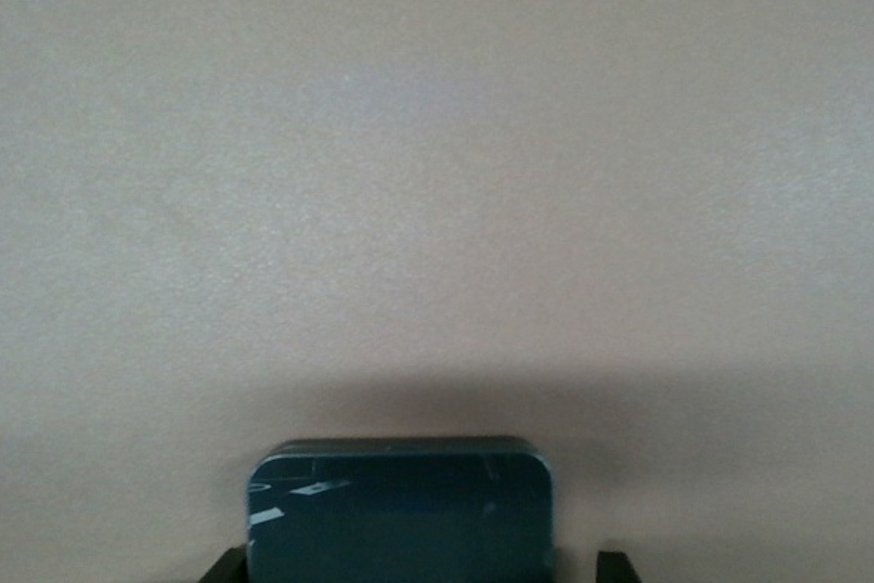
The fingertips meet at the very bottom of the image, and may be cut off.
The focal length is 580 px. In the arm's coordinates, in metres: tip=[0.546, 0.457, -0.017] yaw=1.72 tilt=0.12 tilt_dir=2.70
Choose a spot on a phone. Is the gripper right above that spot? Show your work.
Phone: at (402, 551)
Where the gripper would land: (432, 565)
Offset right in the picture: about -0.008 m
Offset up in the picture: about 0.014 m
Picture right, in the arm's axes = (cos(yaw), sin(yaw)) = (cos(1.72), sin(1.72)) = (-0.149, 0.989)
Picture up, in the arm's axes = (-sin(yaw), cos(yaw)) = (-0.989, -0.149)
Move = offset right * picture right + offset up * picture up = -0.008 * (-0.149, 0.989) + 0.014 * (-0.989, -0.149) = (-0.013, -0.010) m
New position = tip + move = (0.546, 0.457) + (-0.013, -0.010) = (0.533, 0.447) m
Distance to move = sqrt((-0.013)^2 + (-0.010)^2) = 0.016 m
Lined up (within 0.02 m)? 0.016 < 0.02, so yes
